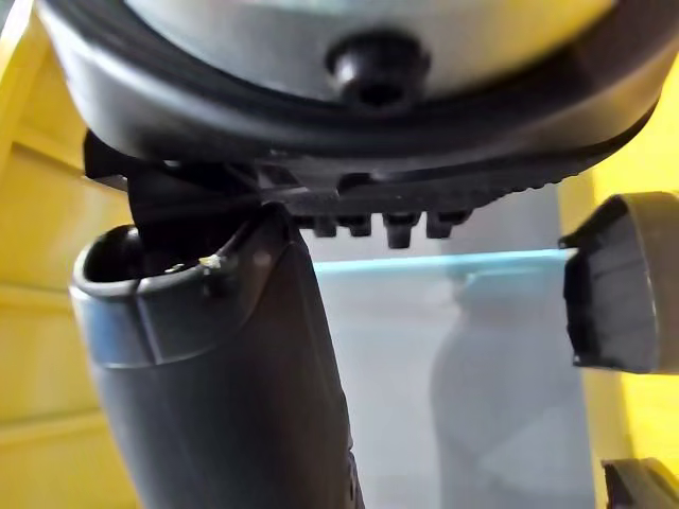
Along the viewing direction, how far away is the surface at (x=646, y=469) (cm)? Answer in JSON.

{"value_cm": 12.6}

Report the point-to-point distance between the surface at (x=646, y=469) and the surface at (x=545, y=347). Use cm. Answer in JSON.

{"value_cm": 5.8}

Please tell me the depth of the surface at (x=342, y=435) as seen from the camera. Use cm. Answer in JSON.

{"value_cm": 9.8}

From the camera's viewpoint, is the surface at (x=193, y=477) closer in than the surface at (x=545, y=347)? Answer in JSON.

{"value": true}

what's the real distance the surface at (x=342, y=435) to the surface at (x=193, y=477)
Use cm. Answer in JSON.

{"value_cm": 4.5}

